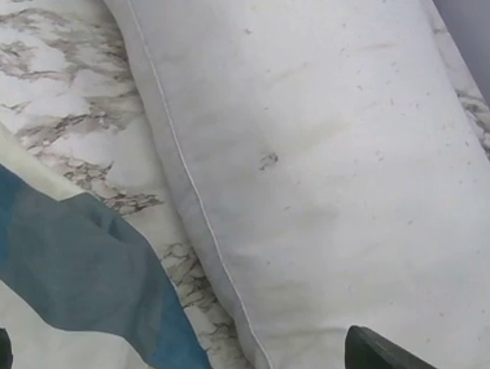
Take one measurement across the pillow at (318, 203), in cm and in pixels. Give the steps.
Real size ~ 24.8 cm
Opposite edges: (193, 246), (482, 148)
Size in the image = sqrt((482 - 193)**2 + (246 - 148)**2) = 305 px
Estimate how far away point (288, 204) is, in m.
0.38
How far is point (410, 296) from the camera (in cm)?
37.5
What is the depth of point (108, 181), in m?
0.50
